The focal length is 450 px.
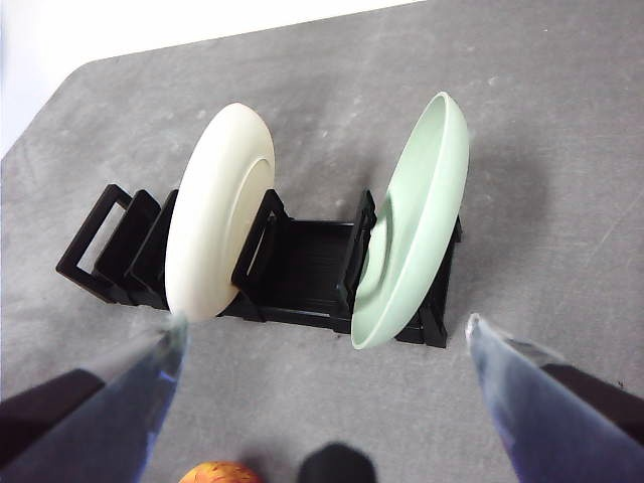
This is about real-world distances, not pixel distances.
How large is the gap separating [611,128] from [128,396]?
19.25 inches

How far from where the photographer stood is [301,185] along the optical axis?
54.3cm

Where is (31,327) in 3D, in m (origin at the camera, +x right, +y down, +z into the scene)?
(-0.365, 0.107, 0.558)

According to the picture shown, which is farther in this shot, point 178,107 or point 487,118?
point 178,107

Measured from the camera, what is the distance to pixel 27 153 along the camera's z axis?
31.82 inches

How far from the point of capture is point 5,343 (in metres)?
0.557

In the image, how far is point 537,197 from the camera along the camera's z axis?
42.7cm

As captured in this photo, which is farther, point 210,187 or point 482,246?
point 482,246

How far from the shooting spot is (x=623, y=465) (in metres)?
0.075

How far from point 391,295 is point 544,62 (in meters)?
0.405

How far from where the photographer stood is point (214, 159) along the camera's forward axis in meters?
0.319

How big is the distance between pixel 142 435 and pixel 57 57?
1.078 meters

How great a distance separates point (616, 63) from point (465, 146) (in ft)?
1.102

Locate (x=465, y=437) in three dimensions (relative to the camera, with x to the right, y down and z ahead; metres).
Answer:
(0.100, 0.146, 0.338)

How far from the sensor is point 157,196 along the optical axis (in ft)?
2.032

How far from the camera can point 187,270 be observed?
1.053ft

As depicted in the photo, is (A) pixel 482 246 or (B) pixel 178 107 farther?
(B) pixel 178 107

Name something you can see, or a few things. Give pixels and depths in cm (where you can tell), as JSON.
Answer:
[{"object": "rack", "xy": [301, 271], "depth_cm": 46.8}, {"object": "apple", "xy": [221, 473]}]
